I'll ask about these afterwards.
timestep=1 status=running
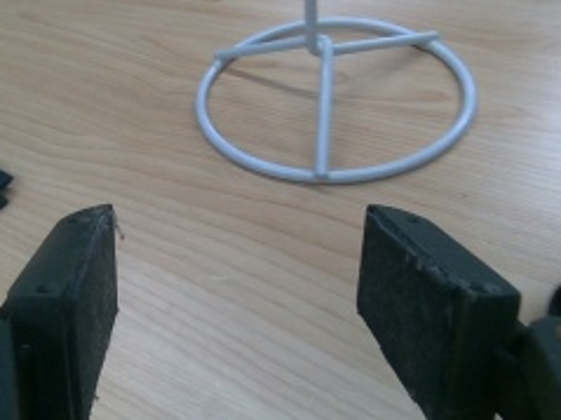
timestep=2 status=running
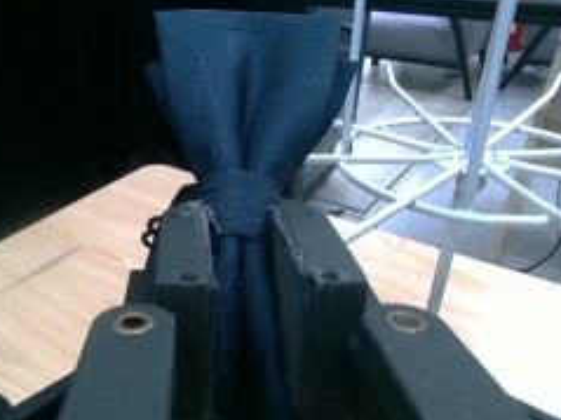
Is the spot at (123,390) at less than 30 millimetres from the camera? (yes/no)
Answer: No.
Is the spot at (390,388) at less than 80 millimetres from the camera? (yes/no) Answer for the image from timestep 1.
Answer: No.
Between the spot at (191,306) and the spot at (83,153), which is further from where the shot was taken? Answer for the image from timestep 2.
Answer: The spot at (83,153) is the farther one.
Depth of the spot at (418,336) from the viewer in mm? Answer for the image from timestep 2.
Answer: Depth: 71 millimetres.
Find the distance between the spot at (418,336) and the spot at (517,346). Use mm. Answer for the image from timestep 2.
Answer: About 388 millimetres, straight-line.
